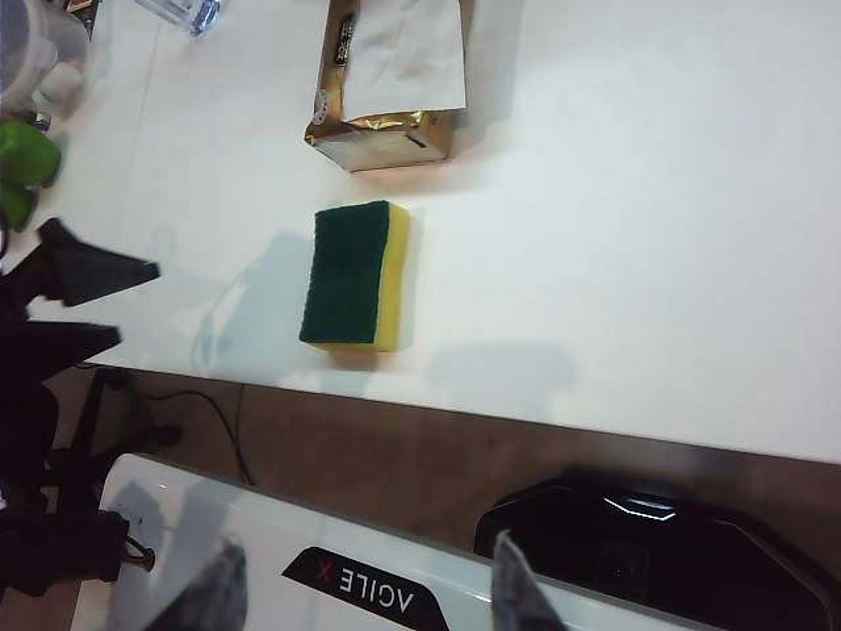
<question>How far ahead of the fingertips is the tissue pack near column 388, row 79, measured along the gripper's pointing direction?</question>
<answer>Something like 360 millimeters.</answer>
